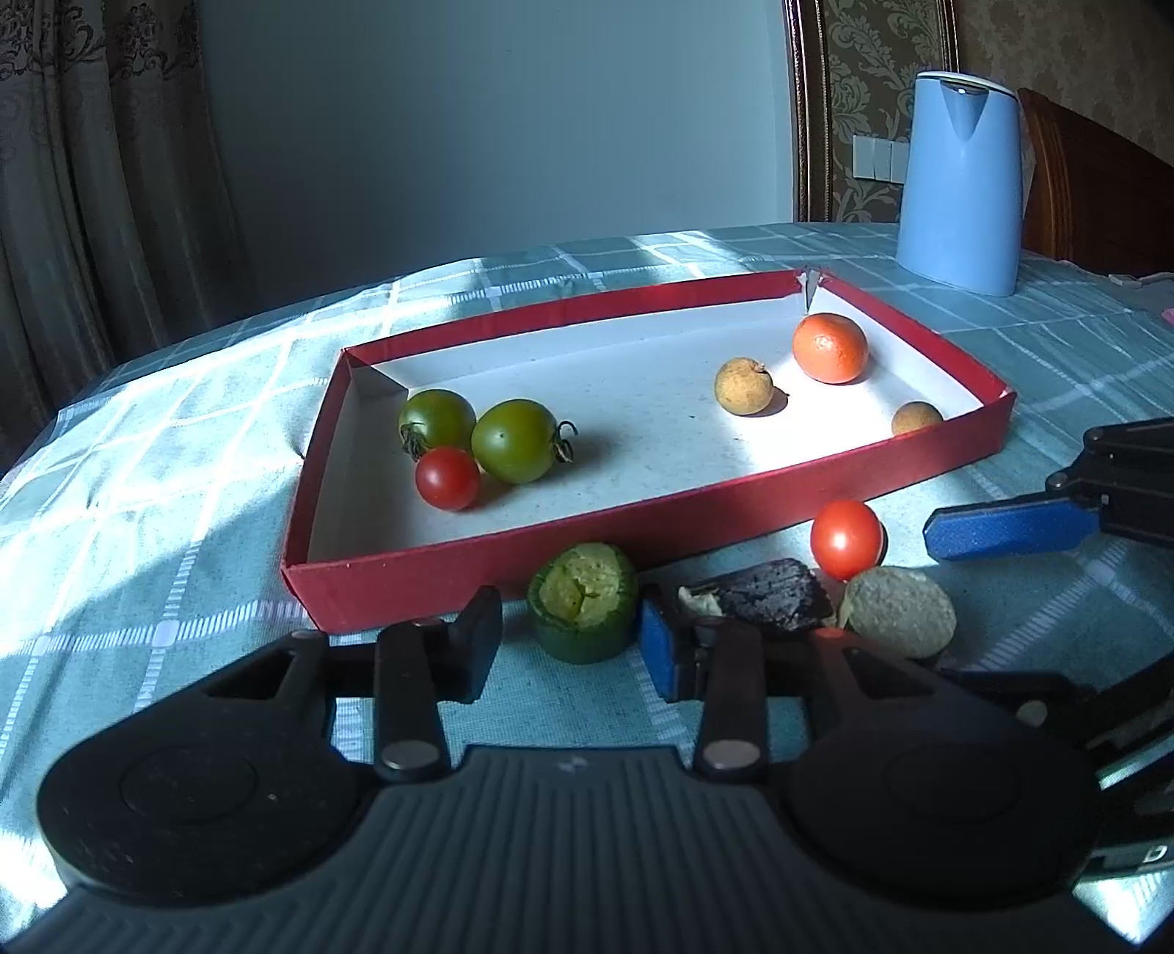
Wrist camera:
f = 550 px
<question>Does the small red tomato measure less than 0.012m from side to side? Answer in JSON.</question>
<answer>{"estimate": false}</answer>
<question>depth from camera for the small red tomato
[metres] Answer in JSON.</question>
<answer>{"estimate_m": 0.206}</answer>
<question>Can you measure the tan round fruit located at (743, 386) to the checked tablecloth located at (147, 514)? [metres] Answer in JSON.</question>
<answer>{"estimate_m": 0.320}</answer>
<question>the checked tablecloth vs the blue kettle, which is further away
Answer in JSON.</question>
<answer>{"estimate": "blue kettle"}</answer>
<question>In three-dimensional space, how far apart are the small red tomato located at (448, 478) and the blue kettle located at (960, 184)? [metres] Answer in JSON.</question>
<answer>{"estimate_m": 0.546}</answer>
